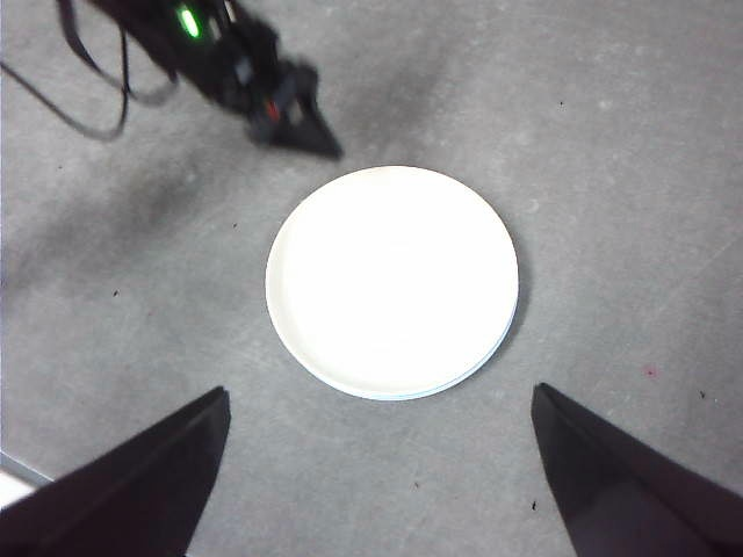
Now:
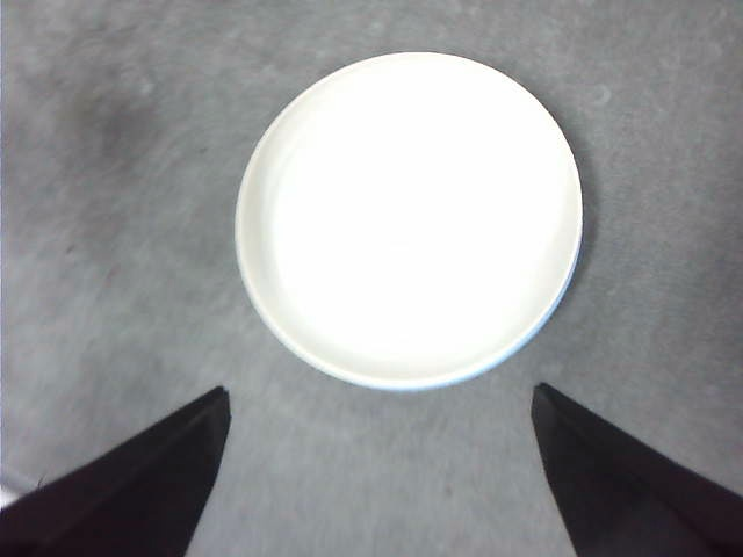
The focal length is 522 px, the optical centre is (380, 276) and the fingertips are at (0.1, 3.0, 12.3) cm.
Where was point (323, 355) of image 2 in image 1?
[326, 376]
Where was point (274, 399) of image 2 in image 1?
[280, 415]
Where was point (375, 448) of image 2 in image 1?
[360, 451]
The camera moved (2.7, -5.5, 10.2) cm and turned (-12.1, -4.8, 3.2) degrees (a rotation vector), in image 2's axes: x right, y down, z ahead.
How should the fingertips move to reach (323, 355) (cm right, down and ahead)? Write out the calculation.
Same point in image 1: (326, 376)
Lens distortion: small
Corrected for the turn = (326, 376) rotated by (12.1, 4.8, -3.2) degrees = (373, 266)
Parallax in y = 266 - 355 = -89 px
Pixels from centre = 266 - 276 = -10 px
Depth = (focal length * move down - pixels from centre * move ahead) / parallax = (522 * (-5.5) - (-10) * 10.2) / (-89) = (-2871 - (-102)) / (-89) = -2769 / (-89) = 31.1 cm
Right of the camera = (x - centre x) * depth / focal length = (323 - 380) * 31.1 / 522 = -3.4 cm
Down from the camera = (y - centre y) * depth / focal length = (355 - 276) * 31.1 / 522 = 4.7 cm
Offset = (right, down, depth) - fingertips = (-3.4, 4.7, 31.1) - (0.1, 3.0, 12.3) = (-3.5, 1.7, 18.8) cm
If I closed now, would that point be between the fingertips? no
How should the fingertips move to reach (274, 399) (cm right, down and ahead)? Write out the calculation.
Same point in image 1: (280, 415)
Lens distortion: small
Corrected for the turn = (280, 415) rotated by (12.1, 4.8, -3.2) degrees = (332, 305)
Parallax in y = 305 - 399 = -94 px
Pixels from centre = 305 - 276 = 29 px
Depth = (focal length * move down - pixels from centre * move ahead) / parallax = (522 * (-5.5) - 29 * 10.2) / (-94) = (-2871 - 295.8) / (-94) = -3166.8 / (-94) = 33.7 cm
Right of the camera = (x - centre x) * depth / focal length = (274 - 380) * 33.7 / 522 = -6.8 cm
Down from the camera = (y - centre y) * depth / focal length = (399 - 276) * 33.7 / 522 = 7.9 cm
Offset = (right, down, depth) - fingertips = (-6.8, 7.9, 33.7) - (0.1, 3.0, 12.3) = (-6.9, 4.9, 21.4) cm
If I closed now, would that point be between the fingertips? no
